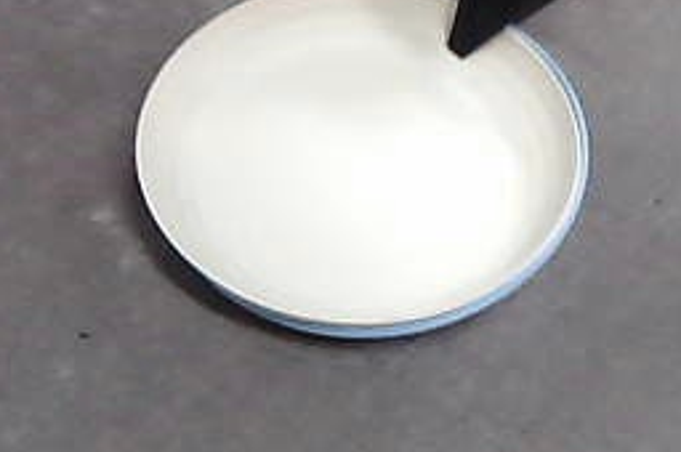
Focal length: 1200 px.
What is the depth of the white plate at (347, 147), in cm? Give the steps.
Actual size ≈ 21.4 cm
Edge pixels: (134, 159), (589, 159)
Size in the image = 589 − 134 = 455 px
Distance = focal length × actual size ÷ size in the image = 1200 × 21.4 ÷ 455 = 56.4 cm
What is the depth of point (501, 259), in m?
0.57
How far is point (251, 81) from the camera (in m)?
0.60
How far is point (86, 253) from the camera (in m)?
0.55
